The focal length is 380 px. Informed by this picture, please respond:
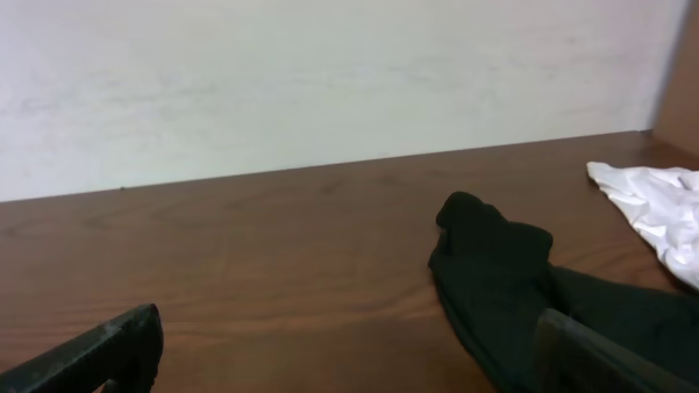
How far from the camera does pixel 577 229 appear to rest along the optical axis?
416 mm

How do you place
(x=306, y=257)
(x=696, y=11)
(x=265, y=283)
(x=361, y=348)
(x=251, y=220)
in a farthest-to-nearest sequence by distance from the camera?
1. (x=696, y=11)
2. (x=251, y=220)
3. (x=306, y=257)
4. (x=265, y=283)
5. (x=361, y=348)

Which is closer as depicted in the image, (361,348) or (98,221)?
(361,348)

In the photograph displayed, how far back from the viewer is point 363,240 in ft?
1.422

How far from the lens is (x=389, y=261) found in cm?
39.5

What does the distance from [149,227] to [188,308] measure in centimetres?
19.1

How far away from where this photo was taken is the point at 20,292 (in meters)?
0.396

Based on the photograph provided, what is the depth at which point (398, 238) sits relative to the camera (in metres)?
0.428

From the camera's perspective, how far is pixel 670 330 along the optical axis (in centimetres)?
23.4

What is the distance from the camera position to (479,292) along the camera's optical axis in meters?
0.300

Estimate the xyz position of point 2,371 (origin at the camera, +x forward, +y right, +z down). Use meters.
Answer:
(0.307, -0.286, 0.145)

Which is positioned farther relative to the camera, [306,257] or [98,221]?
[98,221]

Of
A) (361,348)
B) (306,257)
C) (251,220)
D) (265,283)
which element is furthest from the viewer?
(251,220)

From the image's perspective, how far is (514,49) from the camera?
56.6 cm

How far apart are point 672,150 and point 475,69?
0.326 metres

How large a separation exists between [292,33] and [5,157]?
482mm

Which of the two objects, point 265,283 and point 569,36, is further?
point 569,36

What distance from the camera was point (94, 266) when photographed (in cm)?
42.6

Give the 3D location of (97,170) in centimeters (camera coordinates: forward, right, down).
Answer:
(59.4, -40.2, -4.2)

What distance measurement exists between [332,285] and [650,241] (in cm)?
32.8

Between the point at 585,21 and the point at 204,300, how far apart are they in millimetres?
637

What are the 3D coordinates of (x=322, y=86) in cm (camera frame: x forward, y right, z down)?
(56.5, -4.0, -16.4)

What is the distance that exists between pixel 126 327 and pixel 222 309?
291 millimetres
